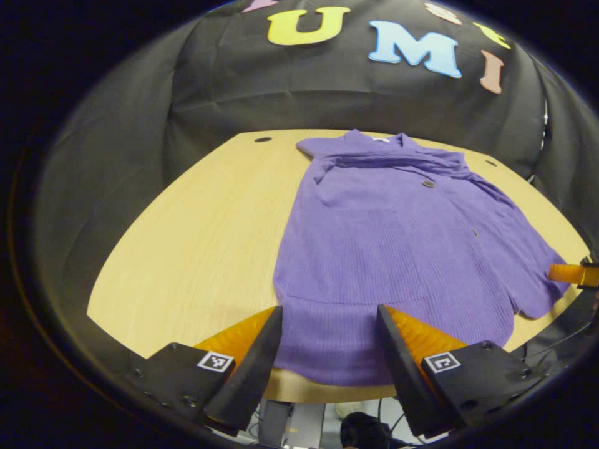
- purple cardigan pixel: (396, 249)
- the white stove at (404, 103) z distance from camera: Not in view.
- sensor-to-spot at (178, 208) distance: 31.7 cm.
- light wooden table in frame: Yes.
